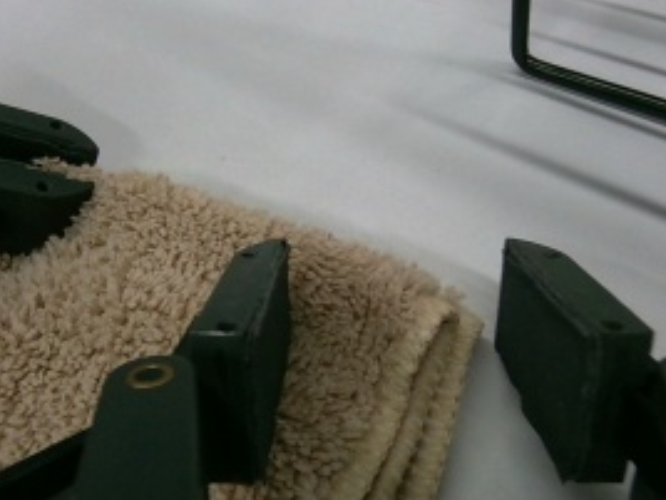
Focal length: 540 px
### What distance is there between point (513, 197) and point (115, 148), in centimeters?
11.6 cm

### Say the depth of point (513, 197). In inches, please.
4.9 in

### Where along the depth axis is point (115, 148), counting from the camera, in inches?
6.5 in

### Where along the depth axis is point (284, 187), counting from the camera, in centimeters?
14.2 cm

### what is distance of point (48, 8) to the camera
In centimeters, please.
21.3 cm

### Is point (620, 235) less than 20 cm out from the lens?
yes

